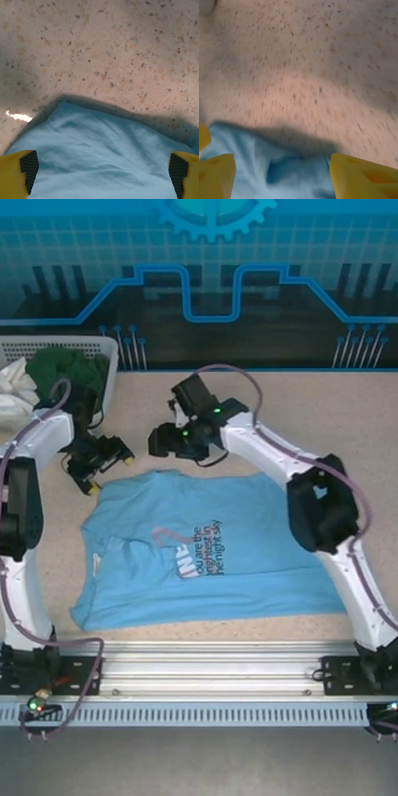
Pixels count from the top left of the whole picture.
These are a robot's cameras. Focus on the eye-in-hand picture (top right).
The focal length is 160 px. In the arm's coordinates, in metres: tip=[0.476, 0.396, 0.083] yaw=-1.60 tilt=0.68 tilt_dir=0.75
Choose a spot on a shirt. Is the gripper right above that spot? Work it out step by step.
Shirt: pixel (271, 161)
Going straight down, the gripper lands at: (317, 138)
Error right in the picture: about -0.034 m
Error up in the picture: about -0.020 m
Picture right, in the arm's axes = (cos(yaw), sin(yaw)) = (cos(-1.60), sin(-1.60)) = (-0.029, -1.000)
Picture up, in the arm's axes = (-sin(yaw), cos(yaw)) = (1.000, -0.029)
Move = error right * picture right + error up * picture up = -0.034 * (-0.029, -1.000) + (-0.020) * (1.000, -0.029) = (-0.019, 0.035) m
Goal = tip + move = (0.476, 0.396) + (-0.019, 0.035) = (0.457, 0.431) m
Distance to move = sqrt((-0.019)^2 + 0.035^2) = 0.040 m
Lined up (within 0.02 m)? 0.040 >= 0.02, so no
